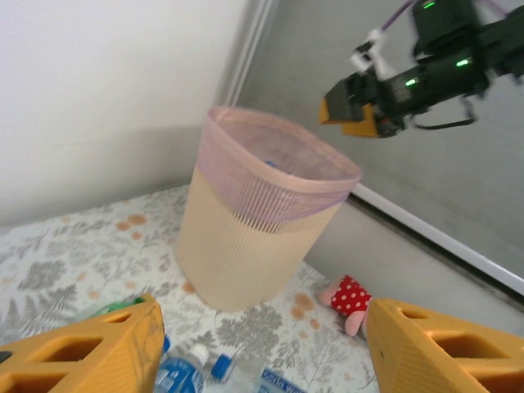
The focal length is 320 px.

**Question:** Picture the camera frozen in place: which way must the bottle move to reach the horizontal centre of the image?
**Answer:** Right

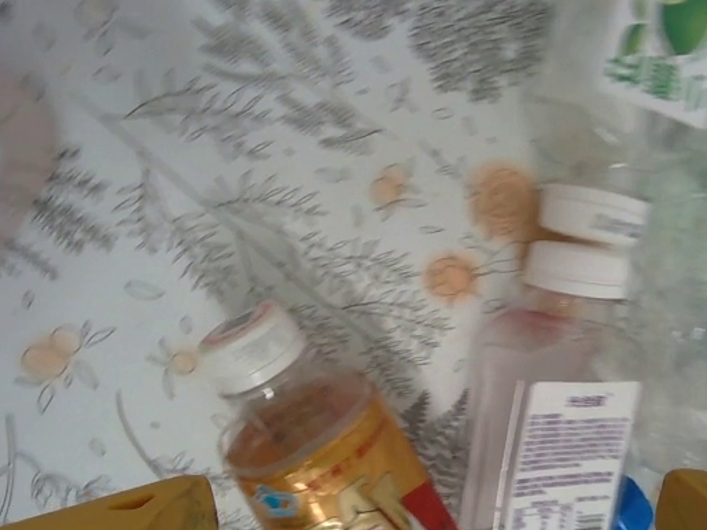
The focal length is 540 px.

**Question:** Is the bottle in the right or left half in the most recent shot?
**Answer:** Right

